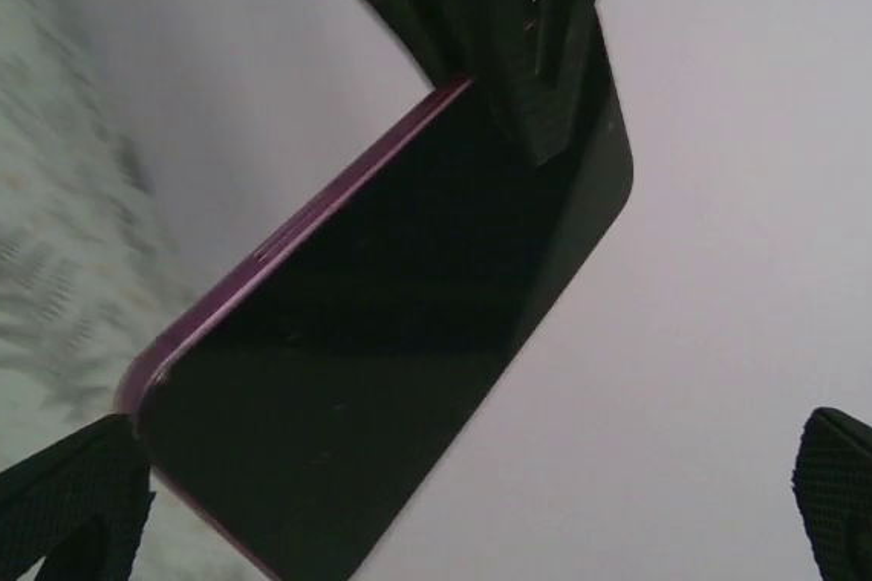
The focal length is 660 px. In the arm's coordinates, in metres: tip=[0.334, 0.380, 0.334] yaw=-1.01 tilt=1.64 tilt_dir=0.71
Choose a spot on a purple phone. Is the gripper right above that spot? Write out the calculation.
Purple phone: pixel (302, 396)
Spot straight below the gripper: left of the image
Gap right in the image ≈ -0.008 m, after correcting for the viewing angle (in raw pixels, the point is right of the landing spot)
Gap up in the image ≈ 0.024 m
Image right, in the arm's axes = (cos(yaw), sin(yaw)) = (cos(-1.01), sin(-1.01)) = (0.532, -0.847)
Image up, in the arm's axes = (-sin(yaw), cos(yaw)) = (0.847, 0.532)
Move = gap right × image right + gap up × image up = -0.008 × (0.532, -0.847) + 0.024 × (0.847, 0.532) = (0.016, 0.020) m
Goal = tip + move = (0.334, 0.380) + (0.016, 0.020) = (0.350, 0.400) m
Distance to move = √(0.016² + 0.020²) = 0.026 m
Lined up (within 0.02 m)? 0.026 ≥ 0.02, so no
